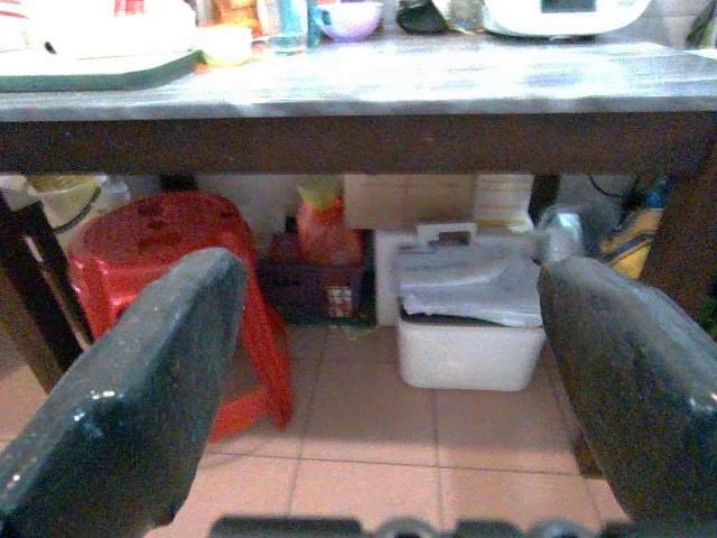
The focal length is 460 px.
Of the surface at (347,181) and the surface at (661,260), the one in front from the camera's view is the surface at (661,260).
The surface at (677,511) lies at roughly 6.3 cm from the camera.
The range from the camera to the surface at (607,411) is 7.6 cm.
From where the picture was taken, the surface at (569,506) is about 80.6 cm away.
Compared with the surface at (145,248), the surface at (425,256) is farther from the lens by 26.8 cm.
